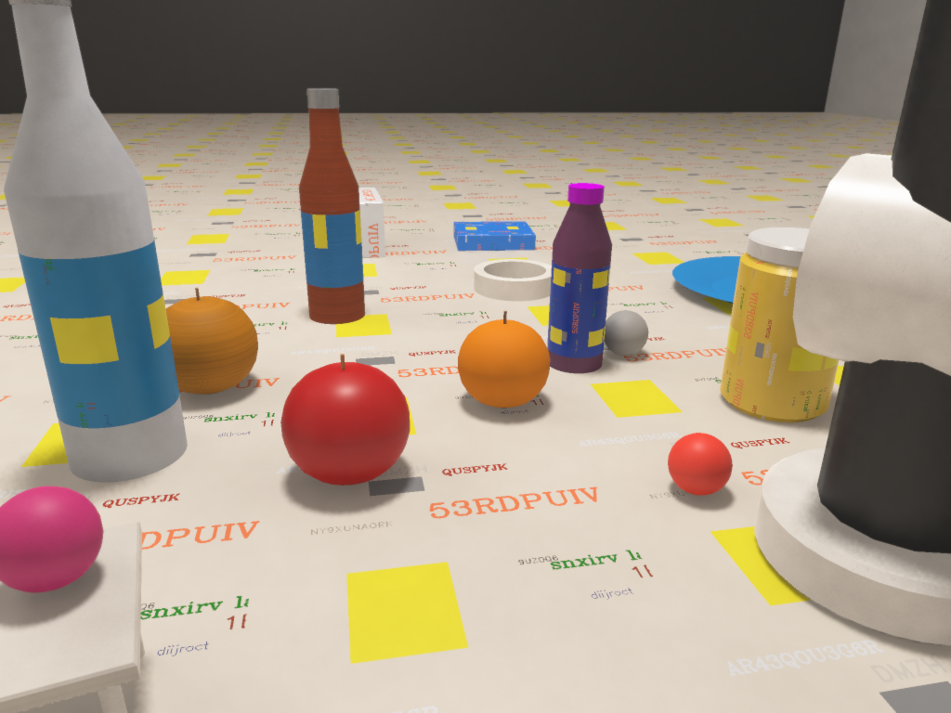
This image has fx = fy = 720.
### Can you tell how much farther the camera is from the box located at (494, 236) than from the bottle located at (89, 264) (inches)? Number only.
24.7

### Relative to the camera, is pixel (950, 562) nearer than the ball located at (699, 463)?
yes

### From this vantage point, how far off is pixel (586, 601) (inches)? Number only.
14.7

### How far apart are pixel (759, 249) and pixel (825, 434) in real space, point to point (inches)? Number only.
5.9

### Is pixel (914, 480) or is pixel (658, 170) the farther one from the camera?
pixel (658, 170)

